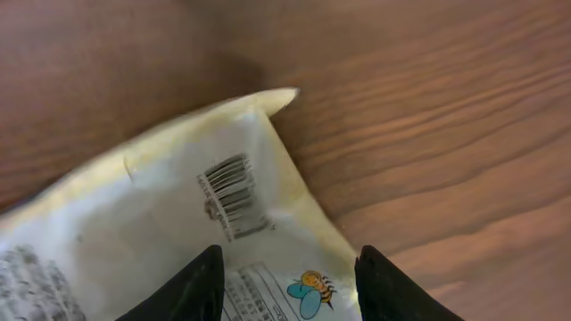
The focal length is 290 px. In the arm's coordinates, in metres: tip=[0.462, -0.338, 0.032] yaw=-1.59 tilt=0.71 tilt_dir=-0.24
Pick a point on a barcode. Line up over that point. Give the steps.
Barcode: pixel (228, 179)
Going straight down, the gripper lands at: (270, 254)
Gap right in the picture ≈ -0.020 m
Gap up in the picture ≈ 0.032 m
Picture right, in the arm's axes = (cos(yaw), sin(yaw)) = (cos(-1.59), sin(-1.59)) = (-0.019, -1.000)
Picture up, in the arm's axes = (-sin(yaw), cos(yaw)) = (1.000, -0.019)
Move = gap right × picture right + gap up × picture up = -0.020 × (-0.019, -1.000) + 0.032 × (1.000, -0.019) = (0.032, 0.019) m
New position = tip + move = (0.462, -0.338) + (0.032, 0.019) = (0.494, -0.319) m
Length of the move = √(0.032² + 0.019²) = 0.037 m
Already lined up (within 0.02 m)? 0.037 ≥ 0.02, so no
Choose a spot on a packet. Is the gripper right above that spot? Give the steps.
Packet: pixel (197, 186)
Going straight down, the gripper lands at: (270, 254)
Gap right in the picture ≈ -0.033 m
Gap up in the picture ≈ 0.028 m
Picture right, in the arm's axes = (cos(yaw), sin(yaw)) = (cos(-1.59), sin(-1.59)) = (-0.019, -1.000)
Picture up, in the arm's axes = (-sin(yaw), cos(yaw)) = (1.000, -0.019)
Move = gap right × picture right + gap up × picture up = -0.033 × (-0.019, -1.000) + 0.028 × (1.000, -0.019) = (0.029, 0.032) m
New position = tip + move = (0.462, -0.338) + (0.029, 0.032) = (0.491, -0.306) m
Length of the move = √(0.029² + 0.032²) = 0.043 m
Lined up (within 0.02 m)? 0.043 ≥ 0.02, so no
